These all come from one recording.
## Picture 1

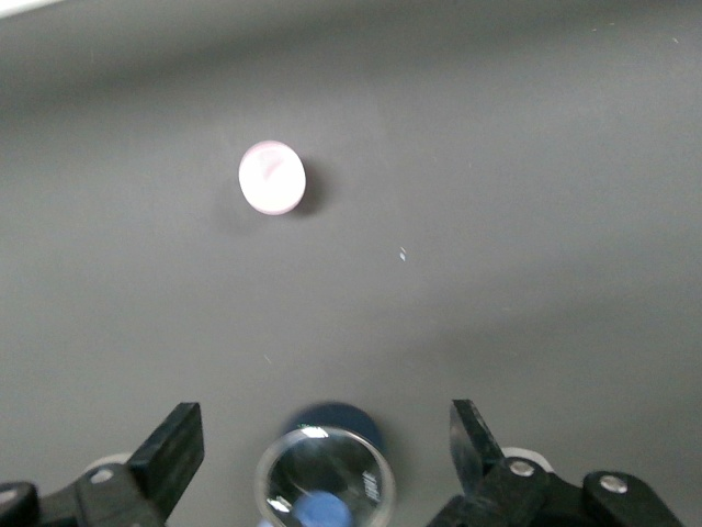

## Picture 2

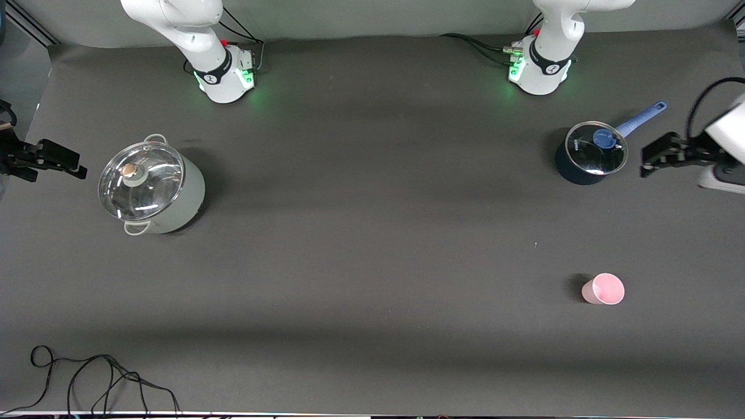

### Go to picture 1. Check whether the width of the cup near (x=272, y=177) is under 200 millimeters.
yes

